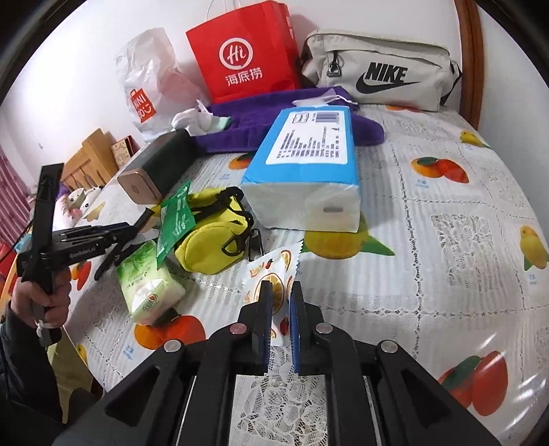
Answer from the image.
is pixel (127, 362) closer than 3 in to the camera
Nope.
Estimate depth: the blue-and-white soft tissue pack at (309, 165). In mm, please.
Approximately 149 mm.
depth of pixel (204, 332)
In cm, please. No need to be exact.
Approximately 14 cm.
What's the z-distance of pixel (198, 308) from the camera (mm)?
Approximately 156 mm.
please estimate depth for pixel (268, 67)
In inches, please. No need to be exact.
Approximately 14 in.
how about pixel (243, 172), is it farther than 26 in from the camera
Nope.
